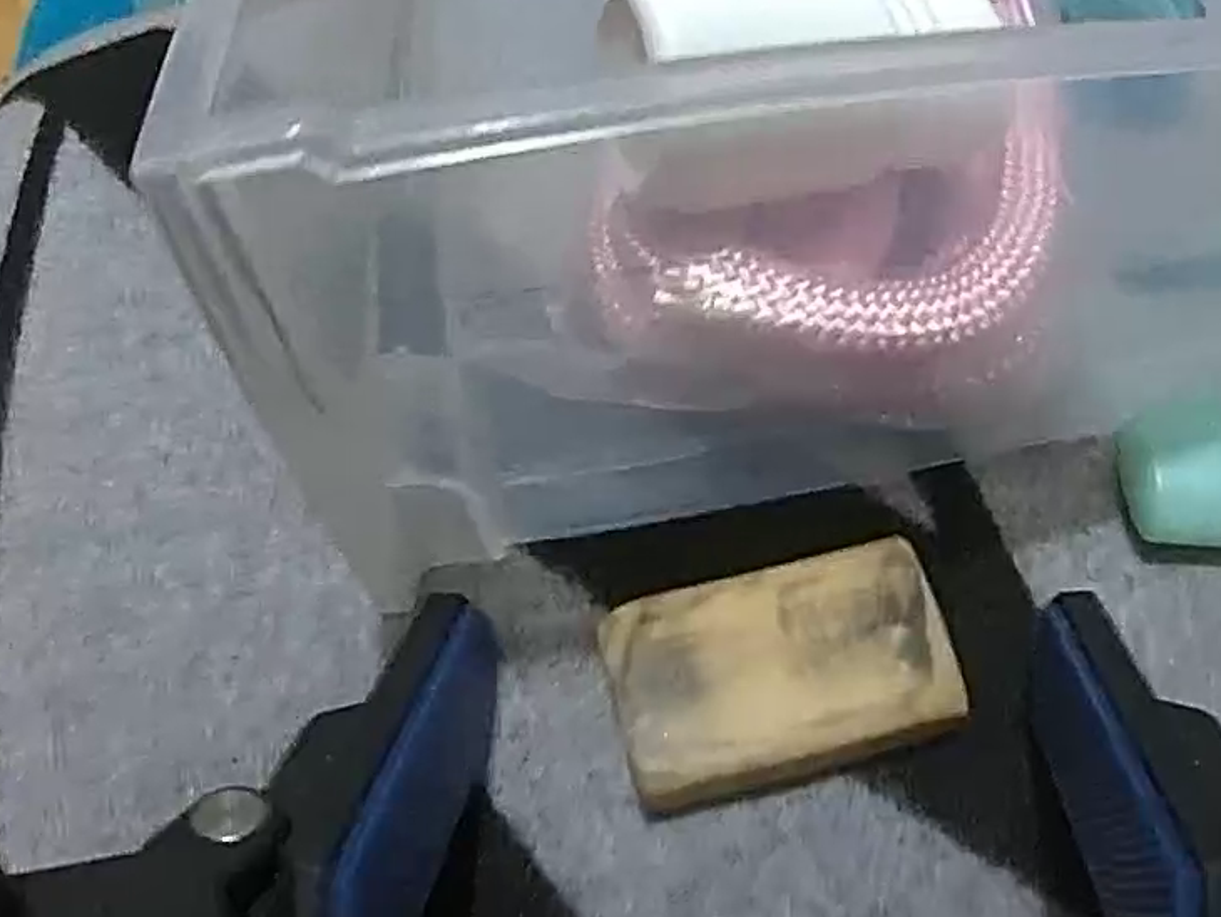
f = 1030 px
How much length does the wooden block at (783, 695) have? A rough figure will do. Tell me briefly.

Somewhere around 4cm.

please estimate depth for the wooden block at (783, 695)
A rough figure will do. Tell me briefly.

Around 11cm.

